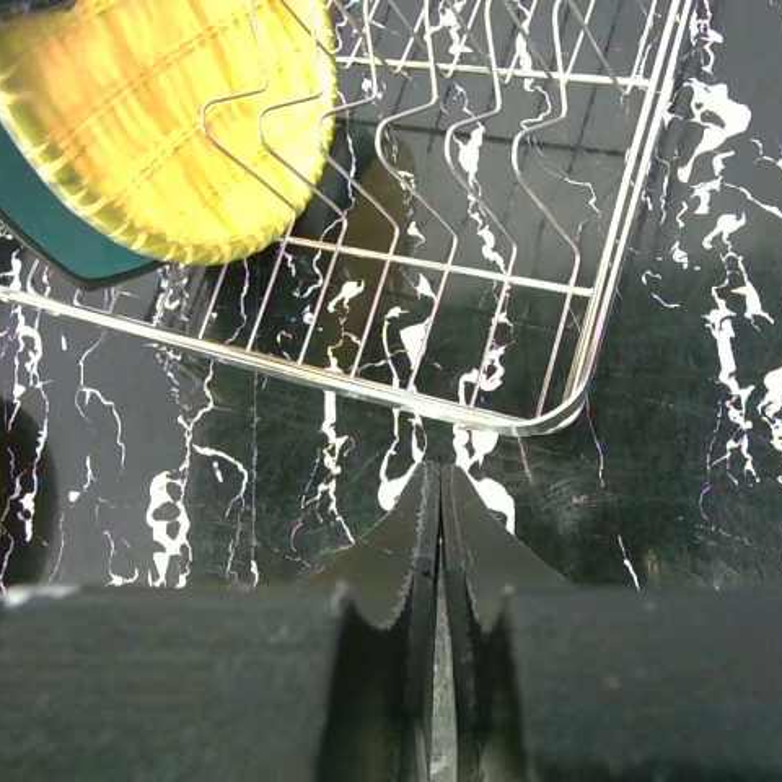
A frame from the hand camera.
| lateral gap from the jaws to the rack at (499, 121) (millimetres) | 31 right |
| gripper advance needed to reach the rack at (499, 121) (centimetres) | 25.5 |
